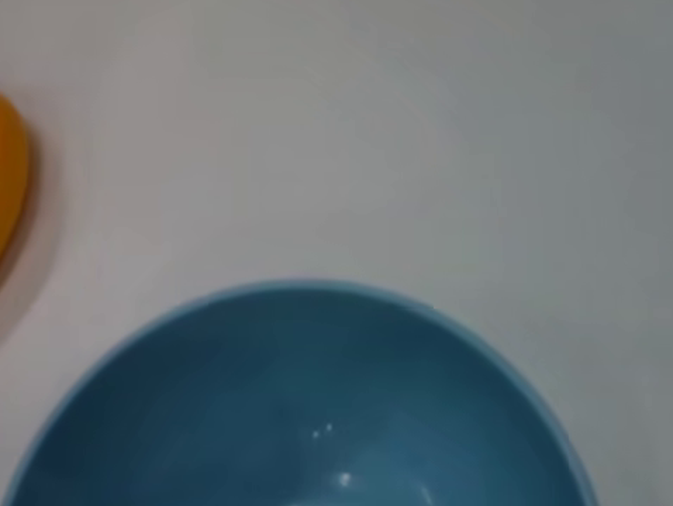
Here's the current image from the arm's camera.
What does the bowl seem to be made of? Glossy plastic or glazed ceramic
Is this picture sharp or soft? The picture is rather soft and blurry, with dim lighting.
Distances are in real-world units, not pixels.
Please give distance of point 523,95 from point 41,223. 0.199m.
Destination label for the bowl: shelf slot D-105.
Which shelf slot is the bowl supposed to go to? The bowl should go to shelf slot D-105.
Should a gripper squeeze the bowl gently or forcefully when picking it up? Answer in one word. Gently
Report the point-to-point distance between point 431,69 and the empty bowl near 299,470. 0.165m.
